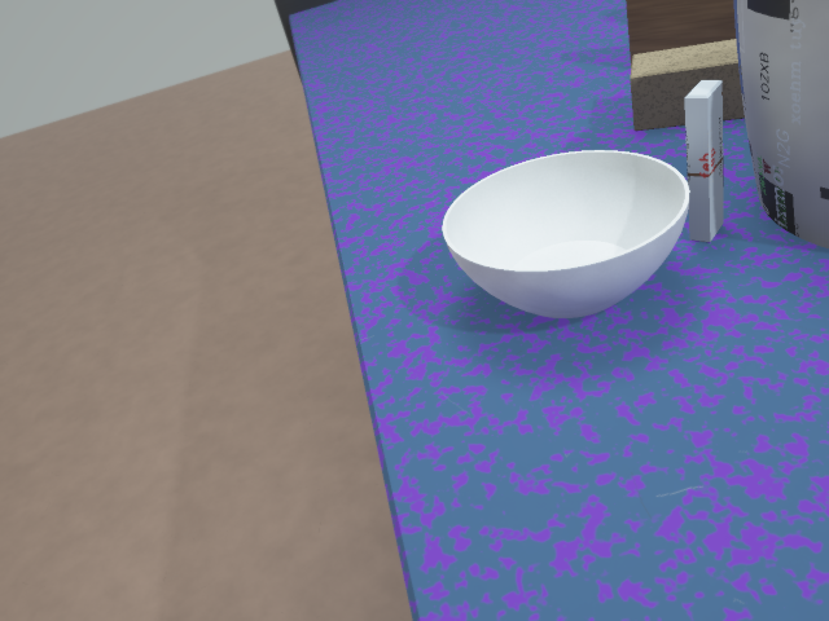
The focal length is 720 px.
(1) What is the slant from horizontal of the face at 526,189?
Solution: 68°
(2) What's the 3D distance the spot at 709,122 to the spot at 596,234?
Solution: 6 centimeters
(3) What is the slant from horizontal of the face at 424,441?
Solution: 0°
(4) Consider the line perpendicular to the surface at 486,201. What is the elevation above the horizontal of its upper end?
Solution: 17°
